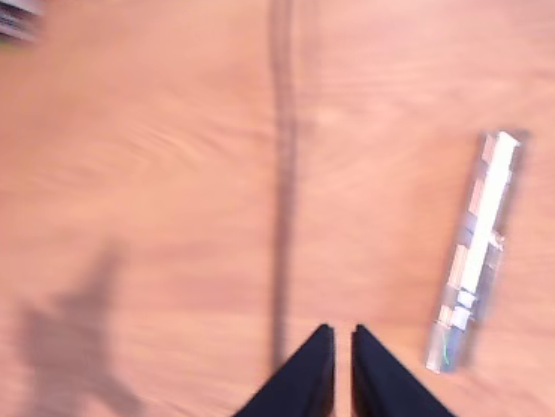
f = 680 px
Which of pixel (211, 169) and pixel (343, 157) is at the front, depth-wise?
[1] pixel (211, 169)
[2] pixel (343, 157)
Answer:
[2]
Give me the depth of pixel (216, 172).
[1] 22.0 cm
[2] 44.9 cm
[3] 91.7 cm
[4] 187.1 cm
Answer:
[2]
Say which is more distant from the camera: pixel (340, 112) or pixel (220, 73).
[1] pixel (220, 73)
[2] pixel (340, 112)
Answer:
[1]
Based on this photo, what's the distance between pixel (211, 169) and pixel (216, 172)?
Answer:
0.5 cm
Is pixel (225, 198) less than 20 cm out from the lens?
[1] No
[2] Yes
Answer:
[1]
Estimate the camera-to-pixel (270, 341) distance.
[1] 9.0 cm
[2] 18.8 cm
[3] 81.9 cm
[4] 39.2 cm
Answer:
[4]
